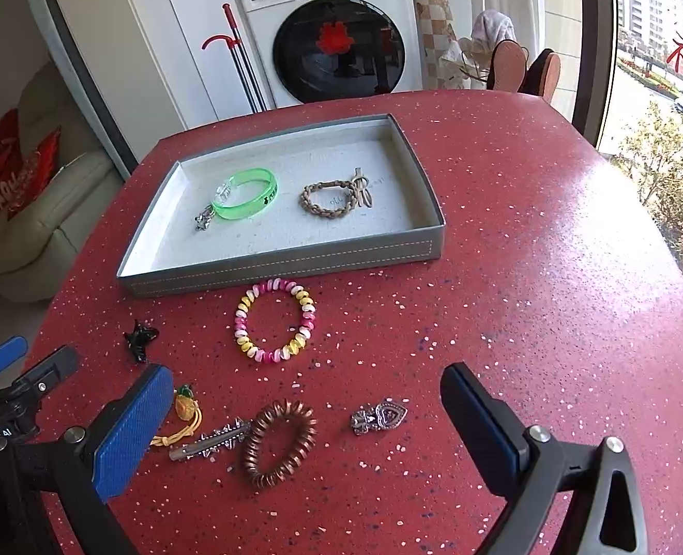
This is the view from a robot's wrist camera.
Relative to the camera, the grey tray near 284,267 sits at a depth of 24.2 cm.
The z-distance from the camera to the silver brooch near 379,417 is 17.7 cm.
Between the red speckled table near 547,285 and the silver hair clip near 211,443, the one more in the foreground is the silver hair clip.
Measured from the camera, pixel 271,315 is 23.8 cm away.
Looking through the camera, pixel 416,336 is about 21.1 cm away.
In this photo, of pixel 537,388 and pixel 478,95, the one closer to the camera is pixel 537,388.
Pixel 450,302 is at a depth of 22.4 cm.
